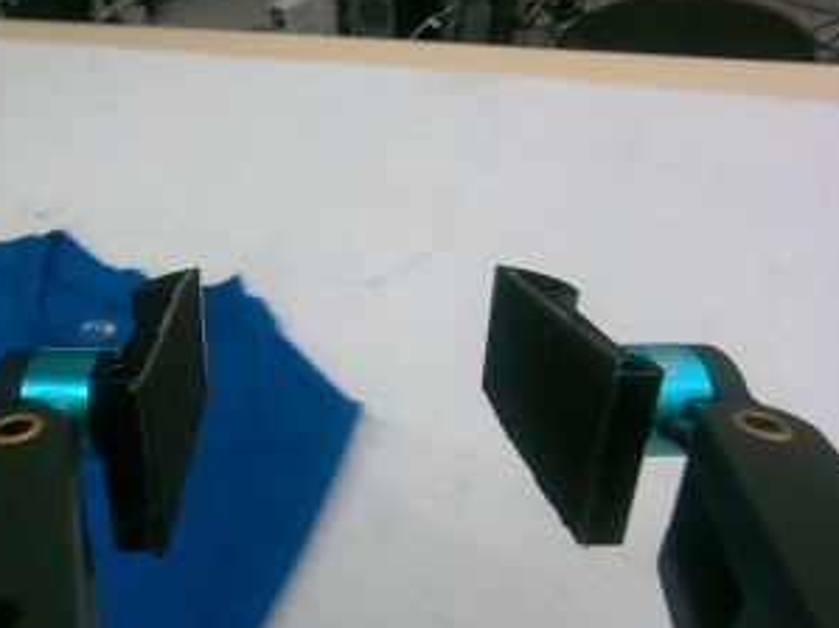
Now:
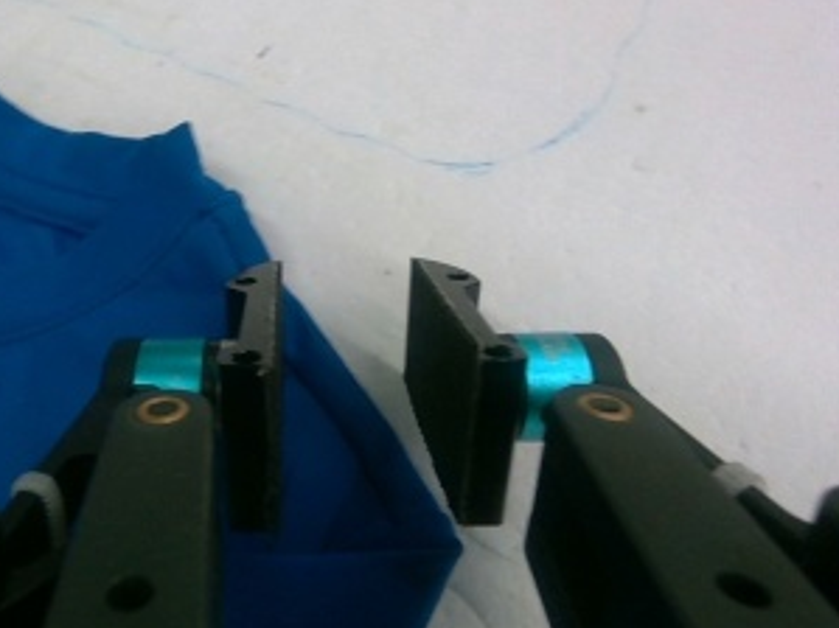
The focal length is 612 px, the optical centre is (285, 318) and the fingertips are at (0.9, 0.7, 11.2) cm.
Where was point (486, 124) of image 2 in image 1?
[376, 262]
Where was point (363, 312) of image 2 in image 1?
[343, 365]
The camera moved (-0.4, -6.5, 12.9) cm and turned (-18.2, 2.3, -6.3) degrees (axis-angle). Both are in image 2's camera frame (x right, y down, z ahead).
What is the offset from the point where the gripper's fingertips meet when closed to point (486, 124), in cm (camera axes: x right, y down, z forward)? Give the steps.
Same point in image 1: (376, 262)
Lens distortion: small
With the camera's turn undone = (376, 262) rotated by (18.2, -2.3, 6.3) degrees = (375, 64)
Disparity in x = 375 - 486 = -111 px
Pixels from centre = 375 - 285 = 90 px
Depth = (focal length · move right - pixels from centre · move ahead) / disparity = (612 · (-0.4) - 90 · 12.9) / (-111) = (-244.8 - 1161) / (-111) = -1405.8 / (-111) = 12.7 cm
Right of the camera = (x - centre x) · depth / focal length = (486 - 285) · 12.7 / 612 = 4.2 cm
Down from the camera = (y - centre y) · depth / focal length = (124 - 318) · 12.7 / 612 = -4.0 cm
From the fingertips = (right, down, depth) - fingertips = (4.2, -4.0, 12.7) - (0.9, 0.7, 11.2) = (3.3, -4.7, 1.5) cm
If I closed now, would that point be between the fingertips? no
